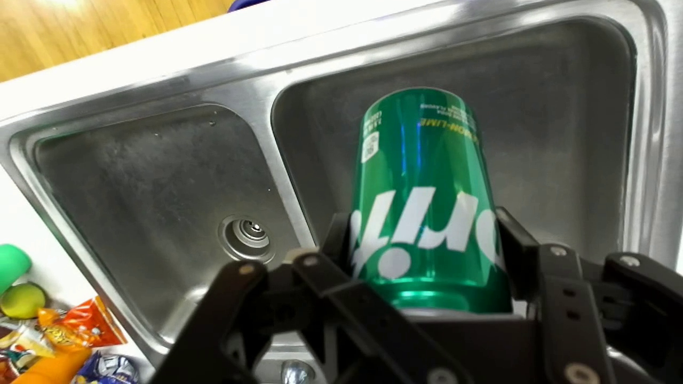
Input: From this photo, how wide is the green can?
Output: 49 millimeters
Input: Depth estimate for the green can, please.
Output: 121 millimeters
